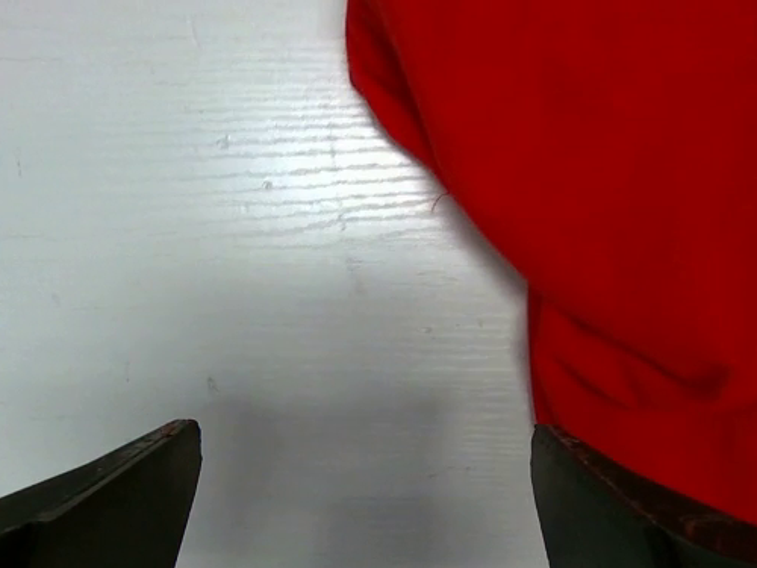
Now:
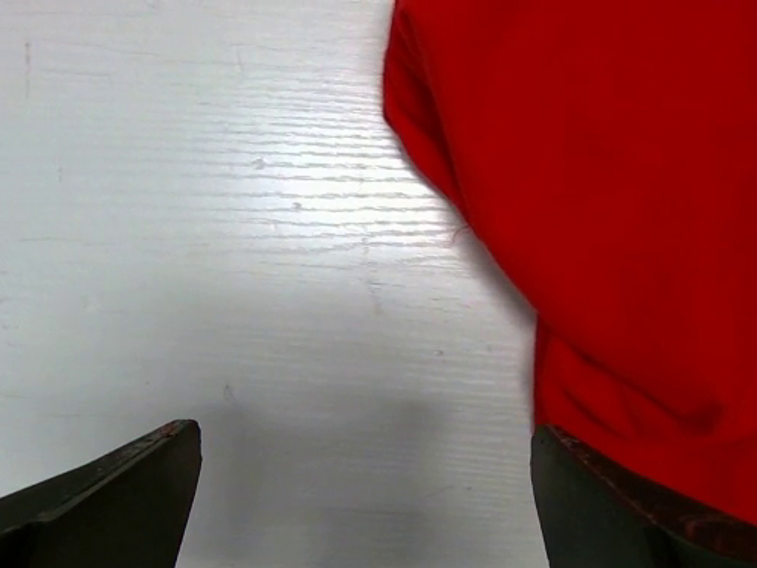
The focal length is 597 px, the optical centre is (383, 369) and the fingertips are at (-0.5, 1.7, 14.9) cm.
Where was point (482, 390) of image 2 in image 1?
[475, 365]
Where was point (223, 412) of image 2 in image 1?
[218, 408]
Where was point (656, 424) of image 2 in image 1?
[658, 391]
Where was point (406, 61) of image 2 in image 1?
[368, 19]
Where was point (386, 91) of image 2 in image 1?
[351, 54]
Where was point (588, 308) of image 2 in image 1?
[577, 272]
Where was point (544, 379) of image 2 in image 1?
[539, 352]
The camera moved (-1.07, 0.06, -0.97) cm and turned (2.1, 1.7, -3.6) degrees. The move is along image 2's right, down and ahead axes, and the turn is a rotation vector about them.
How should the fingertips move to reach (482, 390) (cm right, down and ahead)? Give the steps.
In image 1: (475, 365)
Lens distortion: small
Without the rotation = (475, 365) rotated by (-2.1, -1.7, 3.6) degrees = (456, 392)
Shift in x = 456 − 482 = -26 px
Pixels from centre = 456 − 383 = 73 px
Depth = (focal length × move right − pixels from centre × move ahead) / shift = (597 × (-1.07) − 73 × (-0.97)) / (-26) = (-638.79 − (-70.81)) / (-26) = -567.98 / (-26) = 21.8 cm
Right of the camera = (x − centre x) × depth / focal length = (482 − 383) × 21.8 / 597 = 3.6 cm
Down from the camera = (y − centre y) × depth / focal length = (390 − 369) × 21.8 / 597 = 0.8 cm
Offset = (right, down, depth) − fingertips = (3.6, 0.8, 21.8) − (-0.5, 1.7, 14.9) = (4.1, -0.9, 6.9) cm
Would closing now pinch that exact spot? no
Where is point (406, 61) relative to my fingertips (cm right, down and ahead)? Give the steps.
In image 1: (368, 19)
Lens distortion: small
Without the rotation = (368, 19) rotated by (-2.1, -1.7, 3.6) degrees = (372, 47)
Shift in x = 372 − 406 = -34 px
Pixels from centre = 372 − 383 = -11 px
Depth = (focal length × move right − pixels from centre × move ahead) / shift = (597 × (-1.07) − (-11) × (-0.97)) / (-34) = (-638.79 − 10.67) / (-34) = -649.46 / (-34) = 19.1 cm
Right of the camera = (x − centre x) × depth / focal length = (406 − 383) × 19.1 / 597 = 0.7 cm
Down from the camera = (y − centre y) × depth / focal length = (61 − 369) × 19.1 / 597 = -9.9 cm
Offset = (right, down, depth) − fingertips = (0.7, -9.9, 19.1) − (-0.5, 1.7, 14.9) = (1.2, -11.6, 4.2) cm
Would closing now pinch that exact spot? no
